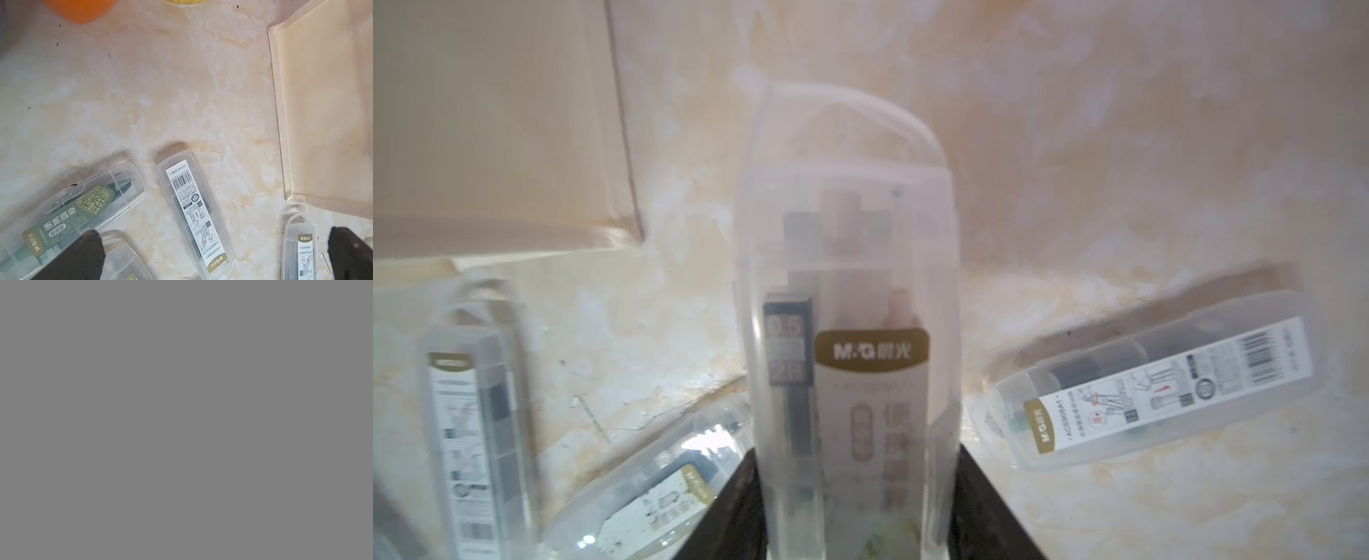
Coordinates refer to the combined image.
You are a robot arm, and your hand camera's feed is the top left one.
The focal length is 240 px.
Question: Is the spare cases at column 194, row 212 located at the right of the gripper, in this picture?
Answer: no

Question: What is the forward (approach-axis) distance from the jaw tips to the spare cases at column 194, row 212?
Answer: Looks like 12.0 cm.

